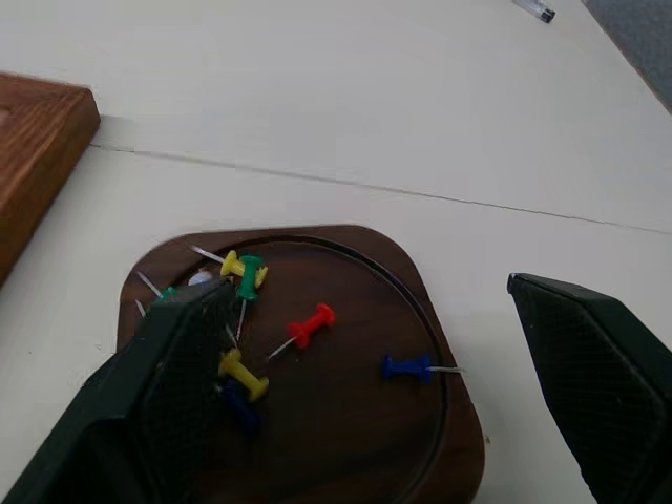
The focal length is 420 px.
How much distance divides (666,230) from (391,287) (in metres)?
0.170

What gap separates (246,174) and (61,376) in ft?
0.321

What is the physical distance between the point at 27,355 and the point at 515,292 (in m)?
0.132

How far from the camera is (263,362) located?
0.396 ft

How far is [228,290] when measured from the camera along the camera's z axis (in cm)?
9.9

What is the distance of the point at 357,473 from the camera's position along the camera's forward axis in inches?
4.32

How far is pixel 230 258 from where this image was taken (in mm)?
131

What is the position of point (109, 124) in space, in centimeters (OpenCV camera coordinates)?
(-9.3, -5.4, 17.2)

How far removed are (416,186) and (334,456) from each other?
124 mm

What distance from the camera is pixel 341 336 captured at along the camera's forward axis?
0.131 metres

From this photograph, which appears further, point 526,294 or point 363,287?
point 363,287

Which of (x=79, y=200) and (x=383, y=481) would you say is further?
(x=79, y=200)

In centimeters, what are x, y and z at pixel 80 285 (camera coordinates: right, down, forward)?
(-7.8, 1.0, 12.8)

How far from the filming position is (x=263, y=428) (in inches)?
4.35

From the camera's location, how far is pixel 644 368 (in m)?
0.060

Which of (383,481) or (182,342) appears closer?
(182,342)

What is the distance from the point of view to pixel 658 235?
208 mm
